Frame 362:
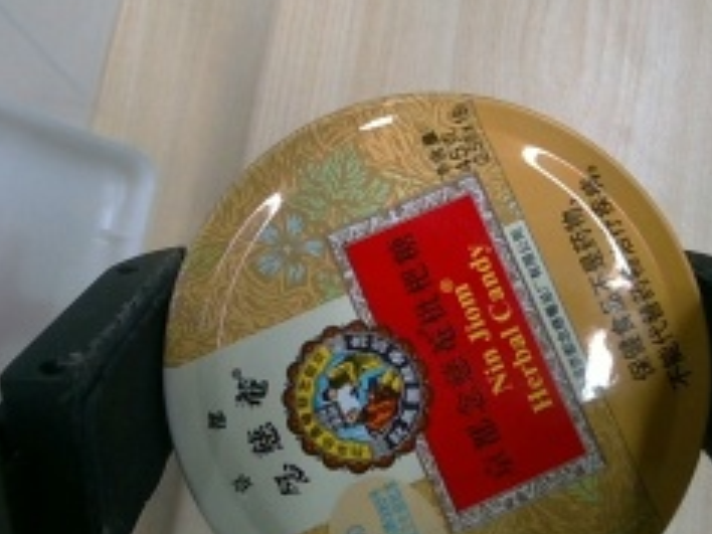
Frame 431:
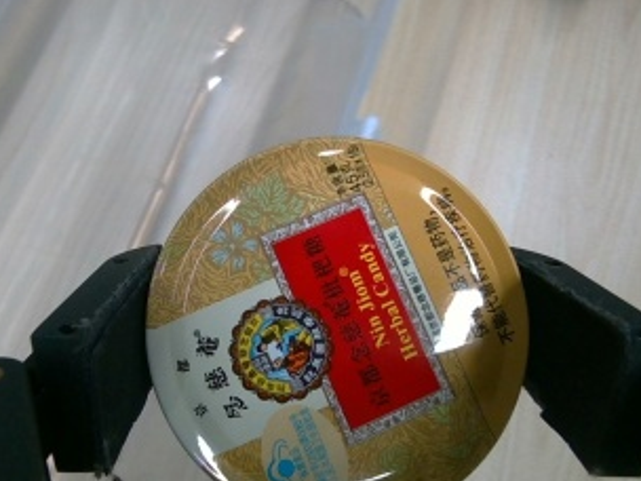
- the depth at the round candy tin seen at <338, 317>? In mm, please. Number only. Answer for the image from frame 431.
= 78
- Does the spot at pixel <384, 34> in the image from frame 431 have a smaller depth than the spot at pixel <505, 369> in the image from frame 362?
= no
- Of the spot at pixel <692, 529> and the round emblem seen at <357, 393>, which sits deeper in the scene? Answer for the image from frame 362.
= spot at pixel <692, 529>
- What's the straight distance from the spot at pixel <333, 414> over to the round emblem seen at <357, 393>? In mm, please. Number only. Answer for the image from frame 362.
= 4
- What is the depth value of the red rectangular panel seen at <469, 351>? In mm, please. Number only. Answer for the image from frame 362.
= 78
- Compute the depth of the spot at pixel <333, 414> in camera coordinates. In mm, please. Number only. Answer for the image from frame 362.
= 79
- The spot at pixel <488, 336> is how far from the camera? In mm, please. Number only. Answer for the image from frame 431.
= 80
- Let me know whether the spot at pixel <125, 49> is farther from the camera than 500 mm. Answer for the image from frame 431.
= no
